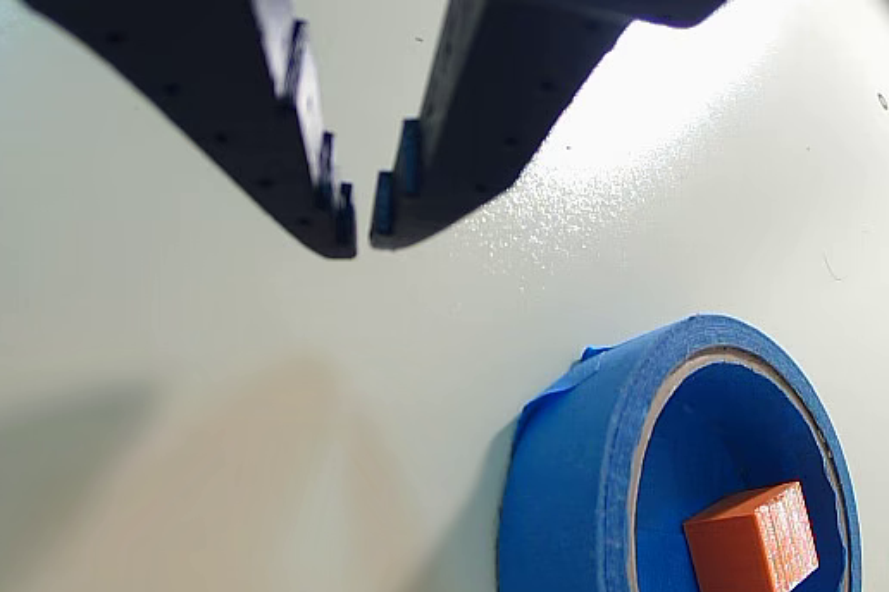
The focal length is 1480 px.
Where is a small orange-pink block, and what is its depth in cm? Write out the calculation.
Location: (752, 546)
Edge pixels: (694, 563), (813, 535)
Apparent size = sqrt((813 - 694)^2 + (563 - 535)^2) = 122 px
Physical size: about 1.5 cm
Depth = focal length * physical size / apparent size = 1480 * 1.5 / 122 = 18.2 cm
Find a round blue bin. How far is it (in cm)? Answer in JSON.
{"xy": [572, 536], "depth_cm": 16.1}
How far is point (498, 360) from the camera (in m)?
0.17
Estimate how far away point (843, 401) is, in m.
0.21
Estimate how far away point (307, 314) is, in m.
0.15
